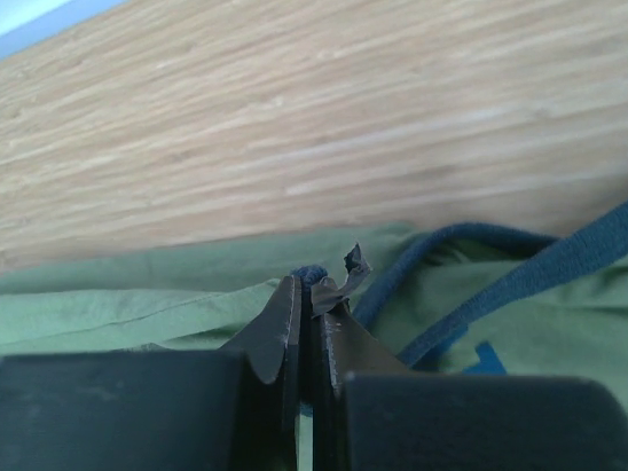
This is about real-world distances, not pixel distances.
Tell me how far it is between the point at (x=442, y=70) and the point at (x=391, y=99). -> 2.7 cm
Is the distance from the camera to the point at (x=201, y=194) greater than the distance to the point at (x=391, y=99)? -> yes
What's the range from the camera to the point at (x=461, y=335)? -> 18.7 cm
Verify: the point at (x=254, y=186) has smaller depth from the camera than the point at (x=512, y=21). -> no
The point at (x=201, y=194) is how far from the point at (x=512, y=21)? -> 18.1 cm
